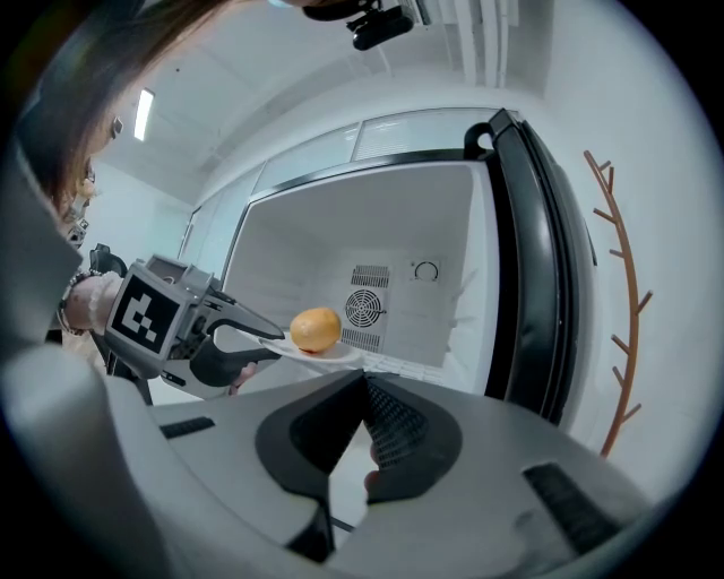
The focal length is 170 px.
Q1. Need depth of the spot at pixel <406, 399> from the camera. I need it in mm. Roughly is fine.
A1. About 69 mm.

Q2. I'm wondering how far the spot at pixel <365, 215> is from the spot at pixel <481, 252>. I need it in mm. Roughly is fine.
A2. About 180 mm.

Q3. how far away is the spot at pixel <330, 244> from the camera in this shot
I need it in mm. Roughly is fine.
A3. About 400 mm.

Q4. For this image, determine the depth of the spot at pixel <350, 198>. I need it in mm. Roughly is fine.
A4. About 217 mm.

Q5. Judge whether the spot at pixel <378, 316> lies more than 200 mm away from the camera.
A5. Yes.

